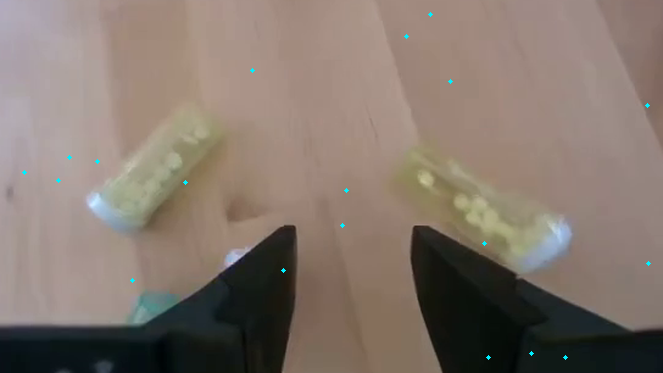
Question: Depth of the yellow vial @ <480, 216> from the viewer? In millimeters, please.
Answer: 172

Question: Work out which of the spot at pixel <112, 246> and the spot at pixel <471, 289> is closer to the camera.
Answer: spot at pixel <471, 289>

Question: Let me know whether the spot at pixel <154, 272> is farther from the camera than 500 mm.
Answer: No

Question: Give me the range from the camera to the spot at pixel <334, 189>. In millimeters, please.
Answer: 182

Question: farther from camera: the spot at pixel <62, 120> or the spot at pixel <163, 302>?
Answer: spot at pixel <62, 120>

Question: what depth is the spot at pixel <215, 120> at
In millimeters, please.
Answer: 196

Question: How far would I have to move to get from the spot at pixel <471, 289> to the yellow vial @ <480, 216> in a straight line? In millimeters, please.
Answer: 102

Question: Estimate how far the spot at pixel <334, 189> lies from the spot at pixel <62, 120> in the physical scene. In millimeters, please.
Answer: 153

